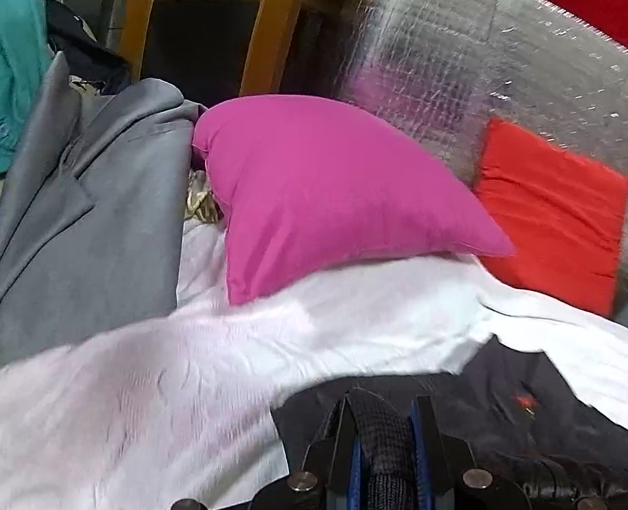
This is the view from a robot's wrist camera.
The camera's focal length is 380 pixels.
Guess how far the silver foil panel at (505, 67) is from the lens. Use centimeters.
69.8 cm

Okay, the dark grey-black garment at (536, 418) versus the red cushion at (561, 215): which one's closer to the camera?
The dark grey-black garment

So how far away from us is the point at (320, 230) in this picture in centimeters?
36.3 cm

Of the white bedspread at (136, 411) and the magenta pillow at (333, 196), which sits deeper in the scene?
The magenta pillow

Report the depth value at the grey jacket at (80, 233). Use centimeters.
38.4 cm

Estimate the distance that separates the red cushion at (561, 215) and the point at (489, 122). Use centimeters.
27.1 cm

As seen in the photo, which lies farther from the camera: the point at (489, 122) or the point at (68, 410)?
The point at (489, 122)

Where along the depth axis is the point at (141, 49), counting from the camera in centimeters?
69.5 cm

